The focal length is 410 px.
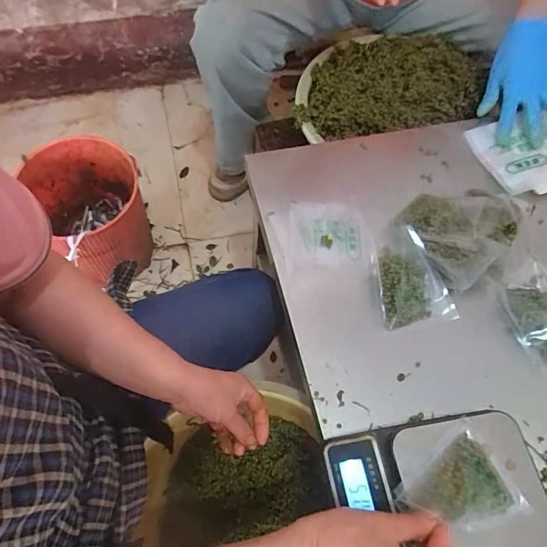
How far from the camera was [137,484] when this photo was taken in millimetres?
428

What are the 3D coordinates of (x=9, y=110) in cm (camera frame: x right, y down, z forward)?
(-87.5, -53.7, 135.6)

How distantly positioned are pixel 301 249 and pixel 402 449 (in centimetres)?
29.1

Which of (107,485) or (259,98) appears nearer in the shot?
(107,485)

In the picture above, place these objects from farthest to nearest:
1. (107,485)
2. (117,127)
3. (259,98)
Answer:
(117,127) > (259,98) > (107,485)

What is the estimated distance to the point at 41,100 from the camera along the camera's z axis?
139.3cm

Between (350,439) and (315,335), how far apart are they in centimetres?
13.5

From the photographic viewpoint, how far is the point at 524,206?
0.67 meters

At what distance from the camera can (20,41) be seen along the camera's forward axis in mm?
1231

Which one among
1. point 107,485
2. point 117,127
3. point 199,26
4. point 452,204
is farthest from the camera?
point 117,127

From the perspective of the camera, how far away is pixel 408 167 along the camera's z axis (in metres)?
0.69

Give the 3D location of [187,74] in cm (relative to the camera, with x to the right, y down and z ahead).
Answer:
(-29.7, -66.8, 144.3)

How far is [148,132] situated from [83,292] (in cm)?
104.5

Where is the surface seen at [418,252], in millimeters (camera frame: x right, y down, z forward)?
(200, -27, 598)

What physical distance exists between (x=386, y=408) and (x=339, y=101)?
57.9 centimetres

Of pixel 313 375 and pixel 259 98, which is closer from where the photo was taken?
pixel 313 375

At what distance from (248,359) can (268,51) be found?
23.58 inches

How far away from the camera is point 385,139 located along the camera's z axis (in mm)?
725

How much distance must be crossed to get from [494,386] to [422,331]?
0.11m

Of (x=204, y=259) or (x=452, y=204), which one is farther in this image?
(x=204, y=259)

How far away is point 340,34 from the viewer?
3.322 feet

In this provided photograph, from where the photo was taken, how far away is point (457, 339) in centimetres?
55.9

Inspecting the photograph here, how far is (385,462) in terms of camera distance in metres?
0.44
